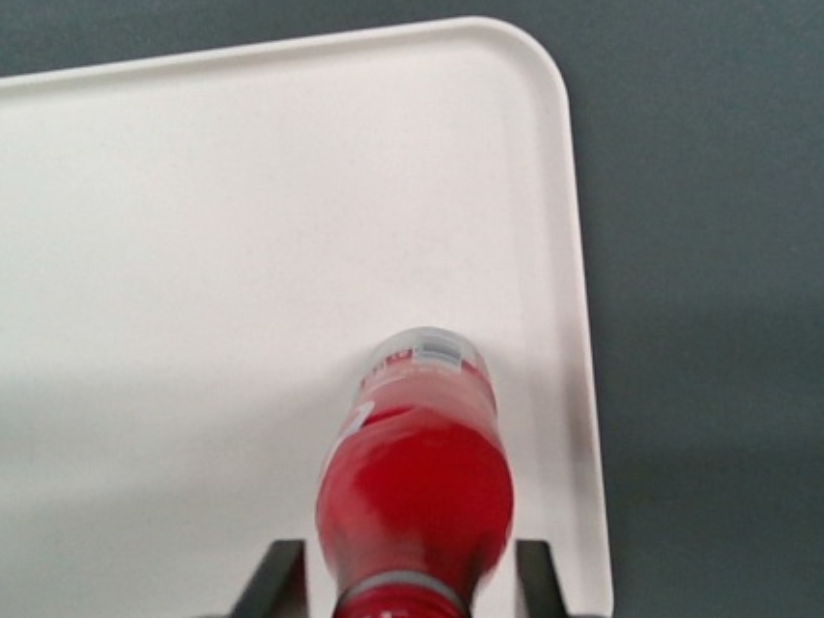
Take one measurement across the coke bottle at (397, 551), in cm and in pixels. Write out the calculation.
Physical span: about 3.9 cm
Edge pixels: (319, 536), (493, 570)
Span in the image = sqrt((493 - 319)^2 + (570 - 536)^2) = 177 px
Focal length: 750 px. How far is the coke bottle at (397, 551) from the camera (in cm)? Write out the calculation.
Depth = focal length * physical span / span in the image = 750 * 3.9 / 177 = 16.5 cm
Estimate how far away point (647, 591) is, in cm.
32.1
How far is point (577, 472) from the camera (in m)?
0.306
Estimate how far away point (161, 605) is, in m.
0.314
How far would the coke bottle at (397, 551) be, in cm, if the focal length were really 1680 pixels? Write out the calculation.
Depth = focal length * physical span / span in the image = 1680 * 3.9 / 177 = 37.0 cm
